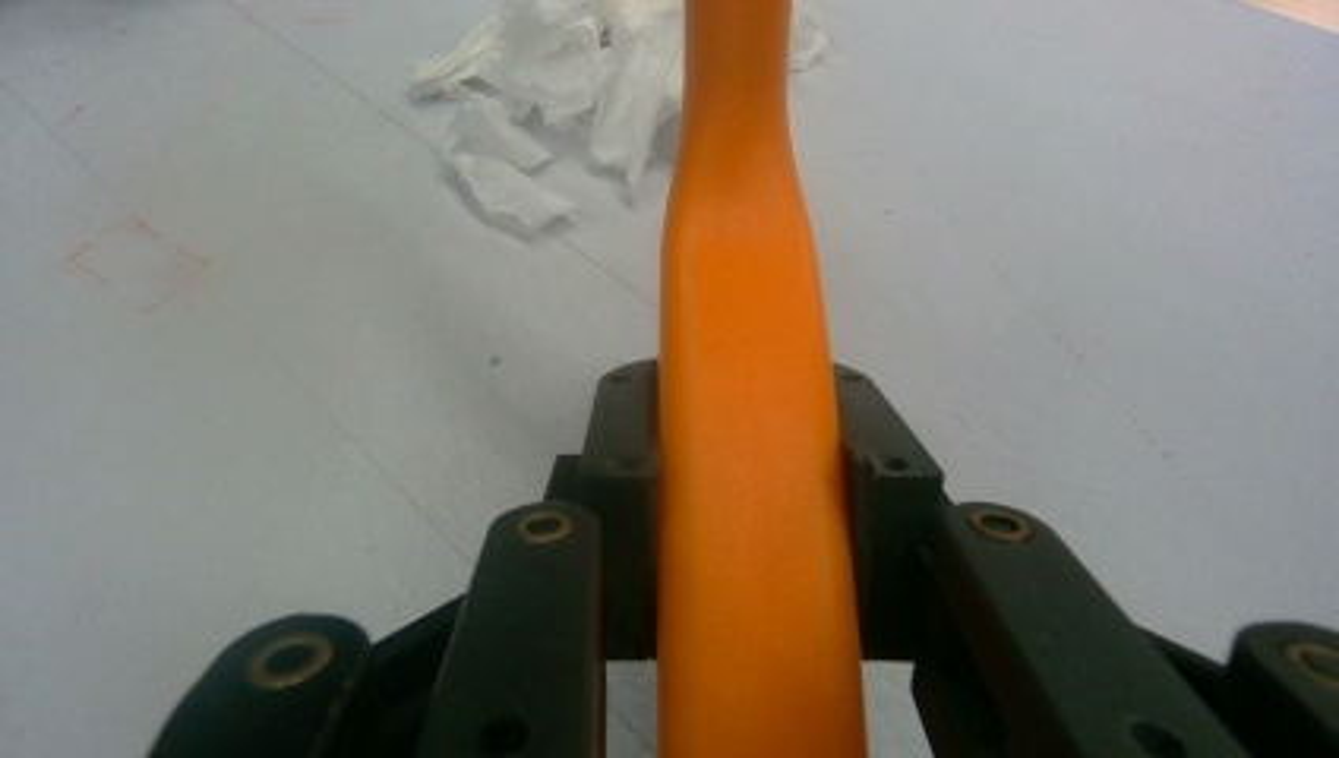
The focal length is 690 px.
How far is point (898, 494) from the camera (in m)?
0.07
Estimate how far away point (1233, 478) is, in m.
0.19
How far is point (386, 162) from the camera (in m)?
0.25
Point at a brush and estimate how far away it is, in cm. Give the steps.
Pixel: (743, 393)
Endpoints: (658, 379), (832, 379)
Apparent size = 832 - 658 = 174 px
Physical size: about 2.2 cm
Depth = focal length * physical size / apparent size = 690 * 2.2 / 174 = 8.7 cm
